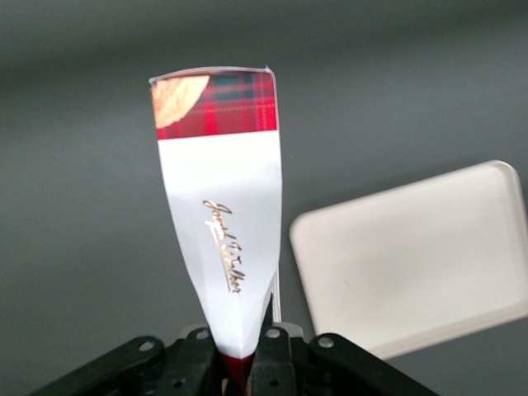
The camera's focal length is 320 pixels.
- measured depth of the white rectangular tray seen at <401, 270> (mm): 517
